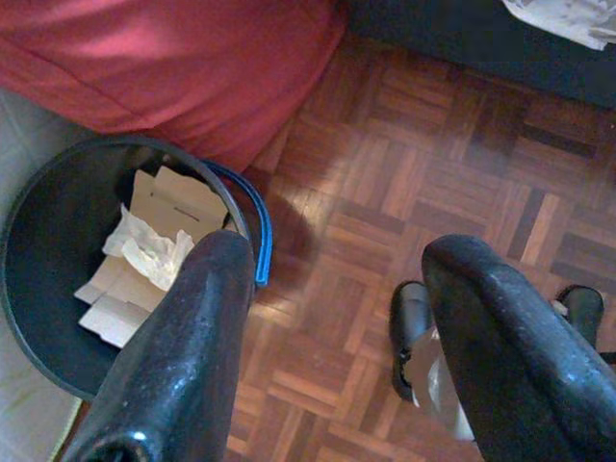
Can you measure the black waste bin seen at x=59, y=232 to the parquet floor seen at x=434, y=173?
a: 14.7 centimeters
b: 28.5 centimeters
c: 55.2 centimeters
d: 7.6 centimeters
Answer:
c
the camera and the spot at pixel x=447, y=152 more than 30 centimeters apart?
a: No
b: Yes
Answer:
b
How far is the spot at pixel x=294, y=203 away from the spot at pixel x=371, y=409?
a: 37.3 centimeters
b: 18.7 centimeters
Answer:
a
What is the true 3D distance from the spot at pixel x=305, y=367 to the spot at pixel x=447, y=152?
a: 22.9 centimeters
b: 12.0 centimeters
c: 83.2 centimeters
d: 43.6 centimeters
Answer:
d
